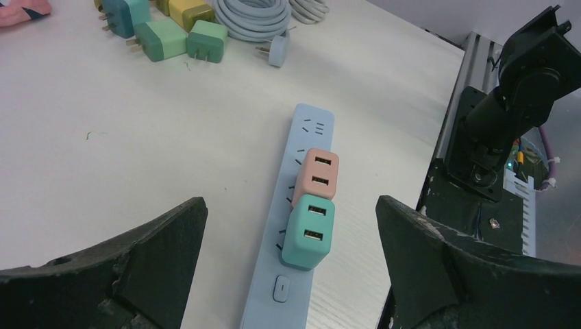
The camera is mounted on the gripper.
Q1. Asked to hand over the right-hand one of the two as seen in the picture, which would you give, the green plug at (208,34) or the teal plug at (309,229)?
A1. the teal plug

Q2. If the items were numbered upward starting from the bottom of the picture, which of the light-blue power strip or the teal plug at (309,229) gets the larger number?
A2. the teal plug

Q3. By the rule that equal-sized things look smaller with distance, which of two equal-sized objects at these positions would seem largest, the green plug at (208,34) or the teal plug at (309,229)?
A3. the teal plug

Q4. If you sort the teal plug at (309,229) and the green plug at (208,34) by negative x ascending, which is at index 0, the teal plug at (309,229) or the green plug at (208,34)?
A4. the teal plug

